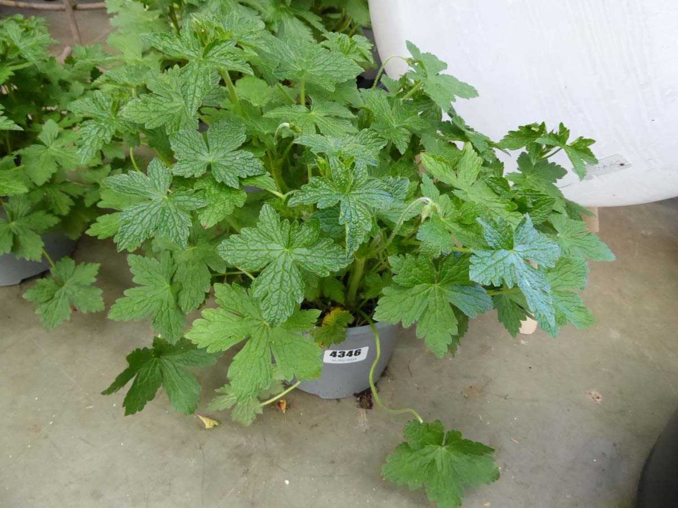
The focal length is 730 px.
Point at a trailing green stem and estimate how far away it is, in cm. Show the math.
Location: (372, 375)
Edges: (359, 310), (397, 413)
Size in pixels = √((397 − 359)² + (413 − 310)²) = 110 px
Physical size ≈ 12.9 cm
Distance from the camera = focal length × physical size ÷ size in pixels = 730 × 12.9 ÷ 110 = 85.6 cm
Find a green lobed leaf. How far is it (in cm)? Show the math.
Location: (257, 343)
Edges: (202, 313), (319, 376)
Size in pixels = √((319 − 202)² + (376 − 313)²) = 133 px
Physical size ≈ 13.1 cm
Distance from the camera = focal length × physical size ÷ size in pixels = 730 × 13.1 ÷ 133 = 71.9 cm
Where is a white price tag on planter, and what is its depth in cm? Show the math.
Location: (346, 355)
Edges: (322, 357), (367, 353)
Size in pixels = √((367 − 322)² + (357 − 353)²) = 45 px
Physical size ≈ 5.1 cm
Distance from the camera = focal length × physical size ÷ size in pixels = 730 × 5.1 ÷ 45 = 82.7 cm
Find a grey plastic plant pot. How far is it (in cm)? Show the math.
Location: (353, 362)
Edges: (315, 393), (398, 326)
Size in pixels = √((398 − 315)² + (393 − 326)²) = 107 px
Physical size ≈ 12.9 cm
Distance from the camera = focal length × physical size ÷ size in pixels = 730 × 12.9 ÷ 107 = 88.0 cm
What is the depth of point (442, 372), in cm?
100.7
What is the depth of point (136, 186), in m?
0.681
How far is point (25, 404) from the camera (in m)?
0.932
